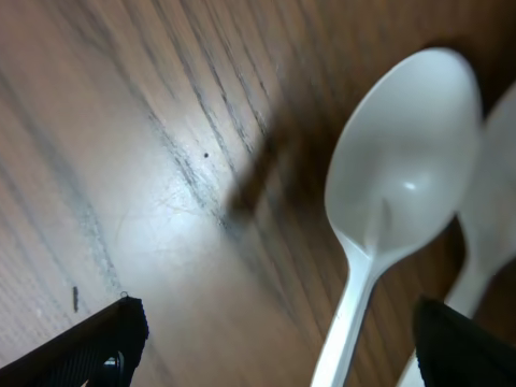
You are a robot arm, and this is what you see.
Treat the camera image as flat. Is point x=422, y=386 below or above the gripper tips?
Below.
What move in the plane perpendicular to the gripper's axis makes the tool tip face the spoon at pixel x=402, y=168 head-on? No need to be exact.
4 cm to the right, 3 cm up.
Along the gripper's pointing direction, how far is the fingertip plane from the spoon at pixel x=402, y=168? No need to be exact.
2 cm.
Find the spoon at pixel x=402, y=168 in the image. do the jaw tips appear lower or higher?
Lower.
